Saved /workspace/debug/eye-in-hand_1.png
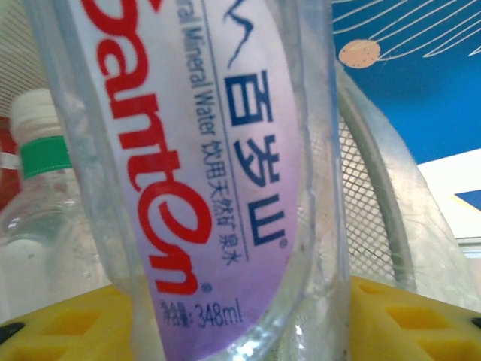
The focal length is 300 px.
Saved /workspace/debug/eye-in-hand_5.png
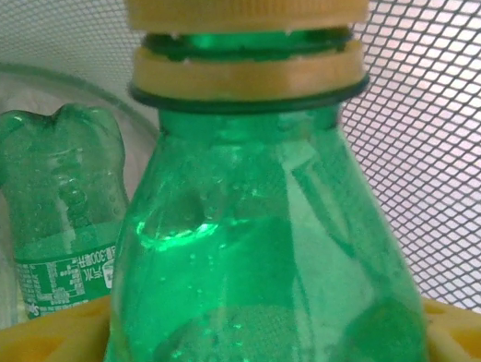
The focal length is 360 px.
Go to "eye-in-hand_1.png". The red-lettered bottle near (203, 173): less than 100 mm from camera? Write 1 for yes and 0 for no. 1
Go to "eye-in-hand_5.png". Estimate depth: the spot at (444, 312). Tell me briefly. That's 76 mm.
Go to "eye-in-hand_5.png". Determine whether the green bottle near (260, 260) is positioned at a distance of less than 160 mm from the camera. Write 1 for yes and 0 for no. 1
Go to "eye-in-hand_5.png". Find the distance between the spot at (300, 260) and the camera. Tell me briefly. I'd say 66 mm.
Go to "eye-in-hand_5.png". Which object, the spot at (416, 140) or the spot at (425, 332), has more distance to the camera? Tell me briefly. The spot at (416, 140) is more distant.
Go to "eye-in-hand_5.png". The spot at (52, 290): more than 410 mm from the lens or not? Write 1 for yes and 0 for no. 0
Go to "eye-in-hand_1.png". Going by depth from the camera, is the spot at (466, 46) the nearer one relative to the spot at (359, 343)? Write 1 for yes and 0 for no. 0
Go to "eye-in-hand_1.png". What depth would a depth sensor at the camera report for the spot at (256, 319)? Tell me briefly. The depth is 61 mm.
